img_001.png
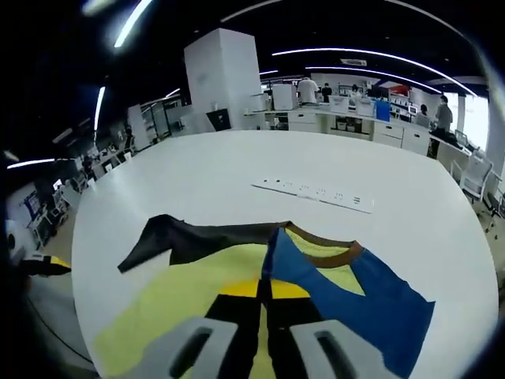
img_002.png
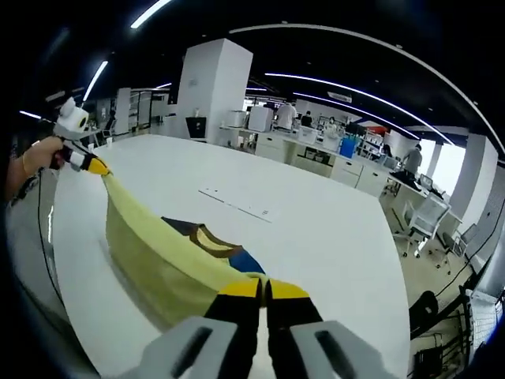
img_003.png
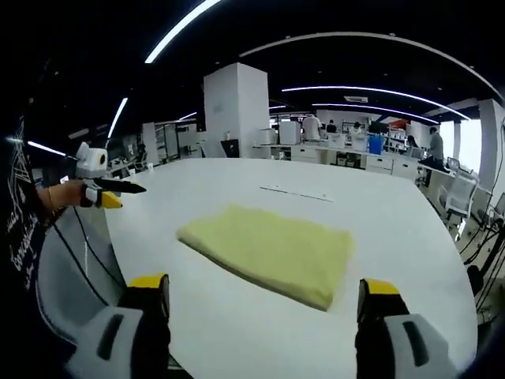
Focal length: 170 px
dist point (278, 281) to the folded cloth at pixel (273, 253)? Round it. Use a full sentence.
distance from point (278, 281) to the folded cloth at pixel (273, 253) is roughly 3 in
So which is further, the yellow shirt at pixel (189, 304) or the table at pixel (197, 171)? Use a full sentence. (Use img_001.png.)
Of the pair the yellow shirt at pixel (189, 304) and the table at pixel (197, 171), the one farther out is the table.
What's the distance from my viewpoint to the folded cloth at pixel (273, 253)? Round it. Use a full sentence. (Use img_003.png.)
By my estimate, the folded cloth at pixel (273, 253) is 12 in from the camera.
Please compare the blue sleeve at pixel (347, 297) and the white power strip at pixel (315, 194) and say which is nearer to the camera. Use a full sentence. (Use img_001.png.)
Between the blue sleeve at pixel (347, 297) and the white power strip at pixel (315, 194), the one closer to the camera is the blue sleeve.
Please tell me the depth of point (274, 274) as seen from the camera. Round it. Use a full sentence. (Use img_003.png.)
From where the picture was taken, point (274, 274) is about 10 in away.
